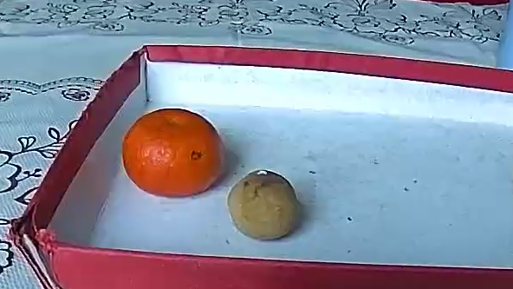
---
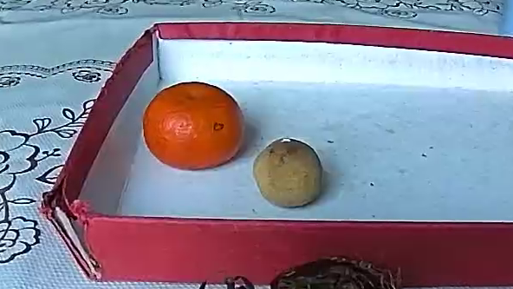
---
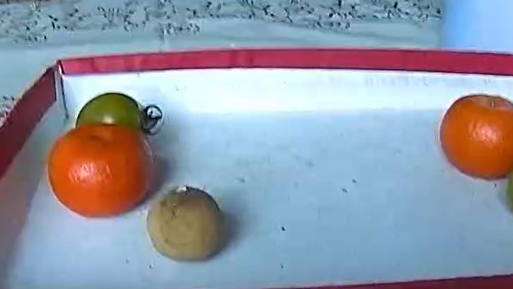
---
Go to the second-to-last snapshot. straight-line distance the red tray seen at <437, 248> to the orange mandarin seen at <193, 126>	4.7 in
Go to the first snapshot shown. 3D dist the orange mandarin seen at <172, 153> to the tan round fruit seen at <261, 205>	1.9 in
